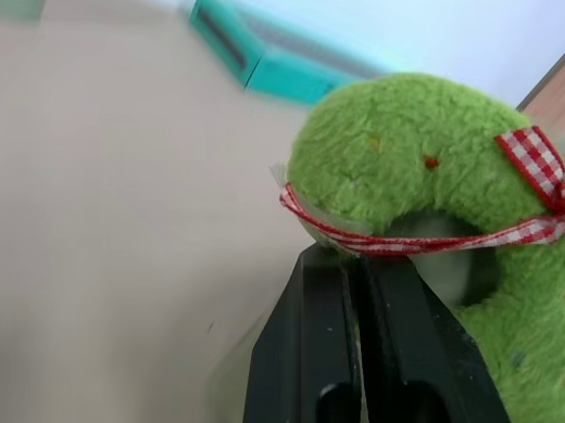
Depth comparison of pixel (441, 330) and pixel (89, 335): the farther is pixel (89, 335).
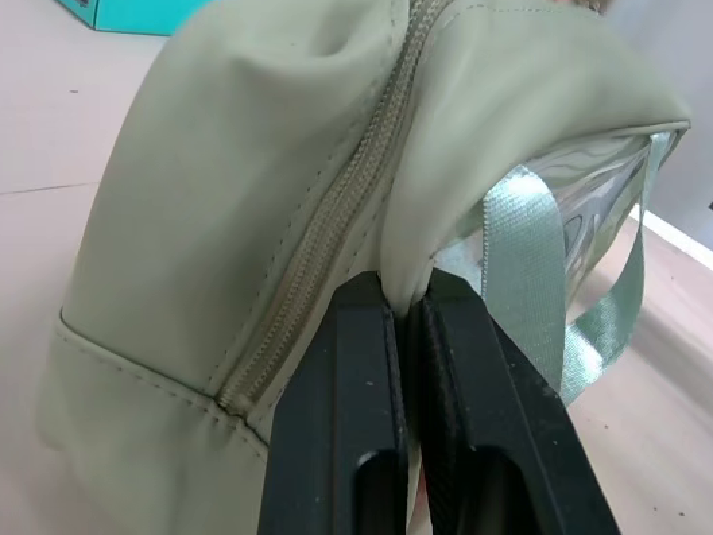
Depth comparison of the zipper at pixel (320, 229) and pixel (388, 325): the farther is the zipper at pixel (320, 229).
